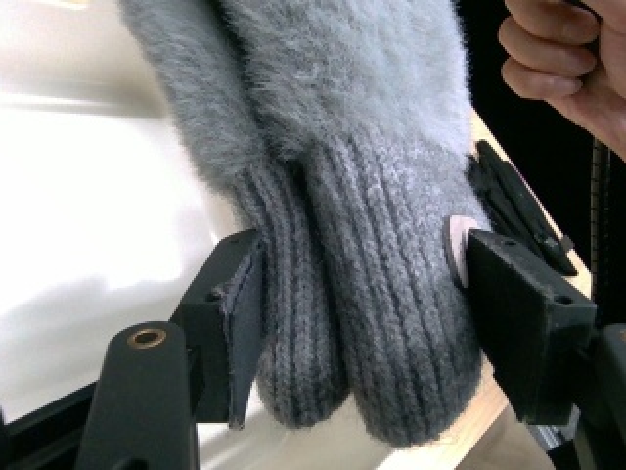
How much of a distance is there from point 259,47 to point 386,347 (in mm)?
64

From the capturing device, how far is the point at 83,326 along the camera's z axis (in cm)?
21.2

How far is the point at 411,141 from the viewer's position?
0.088 meters

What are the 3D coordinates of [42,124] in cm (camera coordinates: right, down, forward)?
(-15.8, -6.5, 25.3)

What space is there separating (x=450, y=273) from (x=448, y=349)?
15 mm

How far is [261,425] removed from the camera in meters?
0.236

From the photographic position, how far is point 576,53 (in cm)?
20.1

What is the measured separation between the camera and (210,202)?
292 mm

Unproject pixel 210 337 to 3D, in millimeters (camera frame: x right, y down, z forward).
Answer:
(-17, 17, 71)

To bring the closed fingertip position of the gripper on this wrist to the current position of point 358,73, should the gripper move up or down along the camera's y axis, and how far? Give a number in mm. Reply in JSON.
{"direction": "up", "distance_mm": 40}

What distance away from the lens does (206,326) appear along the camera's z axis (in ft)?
0.232

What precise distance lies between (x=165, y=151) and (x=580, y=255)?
628 mm

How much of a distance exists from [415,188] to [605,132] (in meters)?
0.196

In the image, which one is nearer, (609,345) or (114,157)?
(609,345)

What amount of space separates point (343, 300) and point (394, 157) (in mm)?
30

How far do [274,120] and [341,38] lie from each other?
0.021 m

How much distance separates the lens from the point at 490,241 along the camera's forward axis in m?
0.085

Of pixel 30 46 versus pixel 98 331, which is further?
pixel 30 46

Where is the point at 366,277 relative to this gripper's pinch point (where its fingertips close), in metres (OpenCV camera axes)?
(-0.003, 0.001, -0.031)

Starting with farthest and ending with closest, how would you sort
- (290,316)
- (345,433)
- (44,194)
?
1. (345,433)
2. (44,194)
3. (290,316)

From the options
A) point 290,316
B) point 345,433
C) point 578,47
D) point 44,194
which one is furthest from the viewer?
point 345,433

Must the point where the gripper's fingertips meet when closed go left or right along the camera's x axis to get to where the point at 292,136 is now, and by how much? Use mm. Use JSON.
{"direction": "left", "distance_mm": 18}

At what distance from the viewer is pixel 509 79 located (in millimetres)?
226

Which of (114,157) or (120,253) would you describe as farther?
(114,157)

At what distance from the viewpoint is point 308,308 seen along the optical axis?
0.087 m

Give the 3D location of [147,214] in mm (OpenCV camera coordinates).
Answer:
(-100, -12, 261)

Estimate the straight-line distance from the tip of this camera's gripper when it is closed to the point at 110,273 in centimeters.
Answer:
17.1
